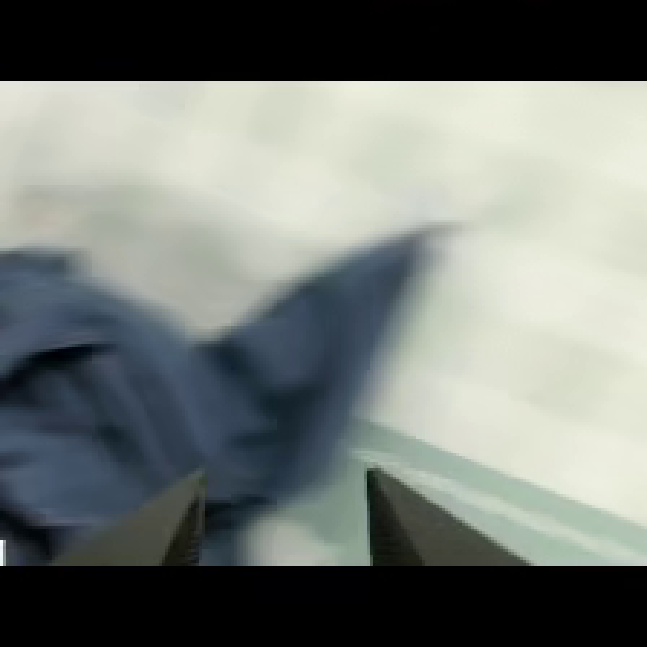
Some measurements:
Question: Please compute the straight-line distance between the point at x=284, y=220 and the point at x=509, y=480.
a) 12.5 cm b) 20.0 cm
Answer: b

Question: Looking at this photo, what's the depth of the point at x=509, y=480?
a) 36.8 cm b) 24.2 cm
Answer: a

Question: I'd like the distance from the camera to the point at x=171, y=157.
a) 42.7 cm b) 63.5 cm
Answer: a

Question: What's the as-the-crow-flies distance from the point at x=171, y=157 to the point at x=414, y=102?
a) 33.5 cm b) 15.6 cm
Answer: b

